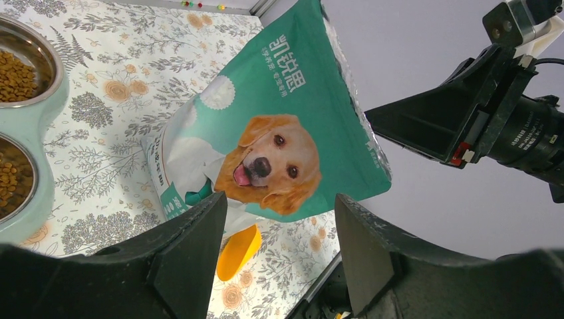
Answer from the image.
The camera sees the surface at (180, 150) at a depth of 14.2 inches.
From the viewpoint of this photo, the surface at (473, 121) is 9.1 inches away.
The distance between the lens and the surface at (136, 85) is 20.4 inches.
